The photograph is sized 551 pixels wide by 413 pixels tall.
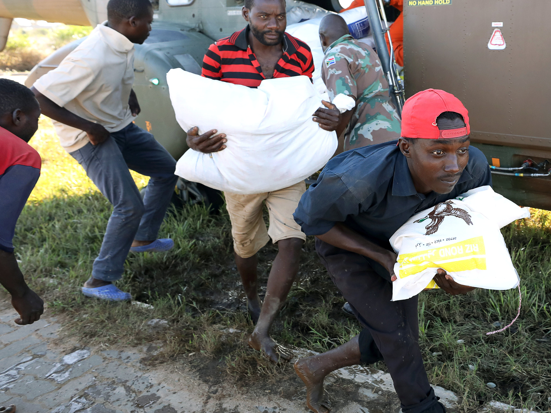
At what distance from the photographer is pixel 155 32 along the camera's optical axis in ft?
15.2

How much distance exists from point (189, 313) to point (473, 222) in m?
2.16

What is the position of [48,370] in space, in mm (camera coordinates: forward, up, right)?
(2899, -905, -1253)

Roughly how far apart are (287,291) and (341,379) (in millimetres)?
527

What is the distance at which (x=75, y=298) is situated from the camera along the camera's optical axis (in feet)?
12.0

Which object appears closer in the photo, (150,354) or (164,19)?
(150,354)

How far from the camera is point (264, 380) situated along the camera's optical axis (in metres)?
2.73

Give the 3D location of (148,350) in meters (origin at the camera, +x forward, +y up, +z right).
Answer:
(3.04, -0.83, -0.74)

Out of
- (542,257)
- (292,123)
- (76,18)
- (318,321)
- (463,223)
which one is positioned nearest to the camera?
(463,223)

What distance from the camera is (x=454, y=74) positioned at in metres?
3.41

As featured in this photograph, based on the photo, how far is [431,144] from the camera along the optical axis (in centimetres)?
178

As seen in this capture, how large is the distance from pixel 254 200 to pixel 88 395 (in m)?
1.32

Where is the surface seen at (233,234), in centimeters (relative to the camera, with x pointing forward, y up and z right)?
(313, -16, -25)

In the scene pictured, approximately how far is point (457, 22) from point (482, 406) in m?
2.27

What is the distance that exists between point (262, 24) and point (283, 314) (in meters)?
1.83

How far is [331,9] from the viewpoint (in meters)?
5.68

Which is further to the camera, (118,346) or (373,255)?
(118,346)

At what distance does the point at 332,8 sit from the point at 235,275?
3.25 m

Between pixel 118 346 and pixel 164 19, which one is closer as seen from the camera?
pixel 118 346

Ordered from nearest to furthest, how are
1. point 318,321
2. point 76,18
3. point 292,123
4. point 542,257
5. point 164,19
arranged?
1. point 292,123
2. point 318,321
3. point 542,257
4. point 164,19
5. point 76,18

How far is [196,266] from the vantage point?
4.20m

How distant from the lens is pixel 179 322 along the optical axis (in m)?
3.30

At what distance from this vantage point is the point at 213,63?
111 inches
